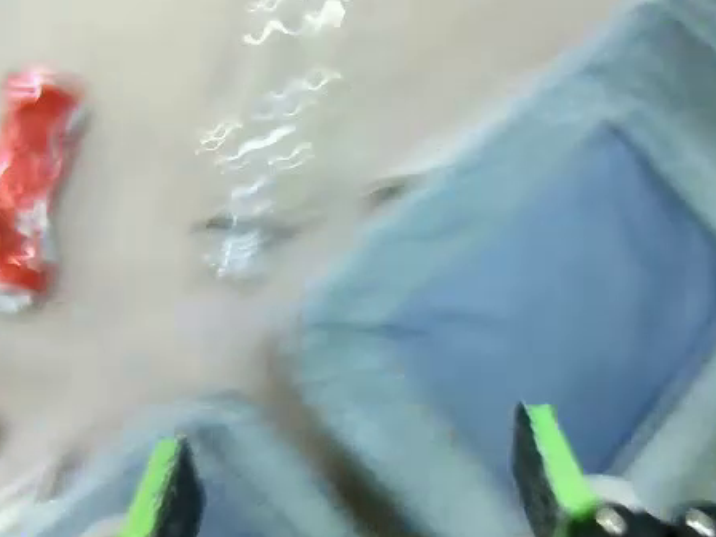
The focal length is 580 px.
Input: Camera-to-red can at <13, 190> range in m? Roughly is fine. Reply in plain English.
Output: Somewhere near 0.26 meters.
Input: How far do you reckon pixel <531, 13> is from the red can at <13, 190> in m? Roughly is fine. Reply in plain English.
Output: Approximately 0.35 meters.
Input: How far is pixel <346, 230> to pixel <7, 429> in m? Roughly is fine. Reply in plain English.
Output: Best guess: 0.22 meters.
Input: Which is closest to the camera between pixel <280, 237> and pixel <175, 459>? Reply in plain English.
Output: Pixel <175, 459> is the nearer one.
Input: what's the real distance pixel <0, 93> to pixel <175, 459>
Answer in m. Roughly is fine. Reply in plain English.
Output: 0.30 meters
